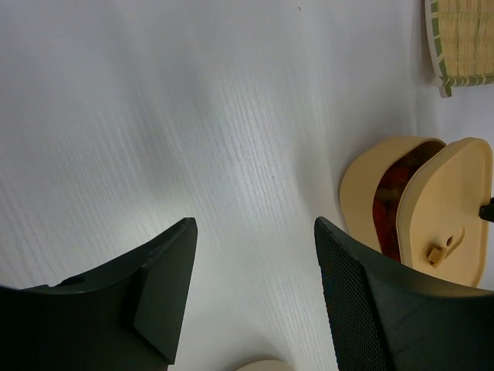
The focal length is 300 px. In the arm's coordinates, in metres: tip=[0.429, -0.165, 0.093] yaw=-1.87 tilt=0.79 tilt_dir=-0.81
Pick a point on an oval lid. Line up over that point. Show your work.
Oval lid: pixel (441, 229)
Going straight down, the gripper lands at: (207, 194)
Error right in the picture ≈ 0.168 m
Error up in the picture ≈ -0.033 m
Picture right, in the arm's axes = (cos(yaw), sin(yaw)) = (cos(-1.87), sin(-1.87)) = (-0.295, -0.956)
Picture up, in the arm's axes = (-sin(yaw), cos(yaw)) = (0.956, -0.295)
Move = error right · picture right + error up · picture up = 0.168 · (-0.295, -0.956) + (-0.033) · (0.956, -0.295) = (-0.081, -0.151) m
New position = tip + move = (0.429, -0.165) + (-0.081, -0.151) = (0.348, -0.316) m
Length of the move = √((-0.081)² + (-0.151)²) = 0.171 m
Lined up before moving (within 0.02 m)? 0.171 ≥ 0.02, so no
